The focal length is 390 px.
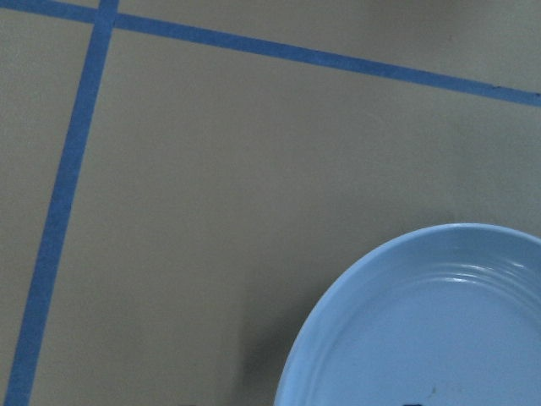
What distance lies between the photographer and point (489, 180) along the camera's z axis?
0.23 m

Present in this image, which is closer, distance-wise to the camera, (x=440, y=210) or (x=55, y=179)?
(x=55, y=179)

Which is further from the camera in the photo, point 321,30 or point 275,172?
point 321,30

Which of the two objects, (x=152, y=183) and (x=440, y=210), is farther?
(x=440, y=210)

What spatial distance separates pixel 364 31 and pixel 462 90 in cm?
7.0

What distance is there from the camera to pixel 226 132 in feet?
0.69

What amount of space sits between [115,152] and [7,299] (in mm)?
83

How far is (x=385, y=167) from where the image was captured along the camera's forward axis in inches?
8.71

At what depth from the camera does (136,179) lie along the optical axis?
0.648 feet

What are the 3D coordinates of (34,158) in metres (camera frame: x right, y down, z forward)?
(-0.116, -0.023, 0.192)

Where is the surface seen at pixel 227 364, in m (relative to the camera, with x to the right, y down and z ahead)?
(-0.020, 0.075, 0.185)

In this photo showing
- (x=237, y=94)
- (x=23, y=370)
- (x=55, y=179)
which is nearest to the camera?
(x=23, y=370)

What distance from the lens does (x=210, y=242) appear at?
19.7 centimetres

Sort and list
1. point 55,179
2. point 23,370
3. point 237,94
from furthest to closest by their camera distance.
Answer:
point 237,94 > point 55,179 > point 23,370

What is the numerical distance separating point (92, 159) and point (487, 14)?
261 mm

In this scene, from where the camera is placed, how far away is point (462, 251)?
194 millimetres

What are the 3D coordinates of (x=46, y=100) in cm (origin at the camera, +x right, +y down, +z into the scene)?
(-11.4, -5.3, 19.9)

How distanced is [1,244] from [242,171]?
4.66 inches

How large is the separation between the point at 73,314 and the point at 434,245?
17.3cm

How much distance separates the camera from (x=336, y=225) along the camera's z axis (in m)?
0.21

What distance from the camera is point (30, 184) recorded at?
189 mm

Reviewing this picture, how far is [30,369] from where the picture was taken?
0.563ft
